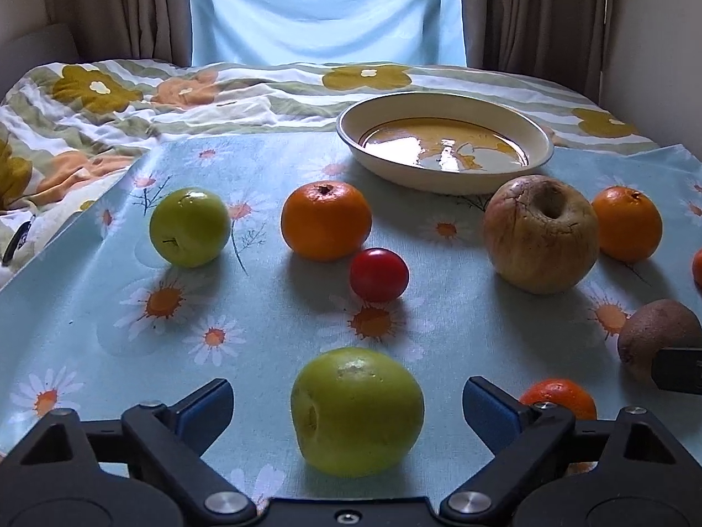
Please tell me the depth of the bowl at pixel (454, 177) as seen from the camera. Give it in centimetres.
28.0
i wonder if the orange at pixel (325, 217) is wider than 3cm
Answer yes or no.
yes
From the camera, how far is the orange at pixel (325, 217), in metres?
0.241
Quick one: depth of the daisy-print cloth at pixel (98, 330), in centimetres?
22.8
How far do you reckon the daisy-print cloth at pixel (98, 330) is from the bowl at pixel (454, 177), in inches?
10.3
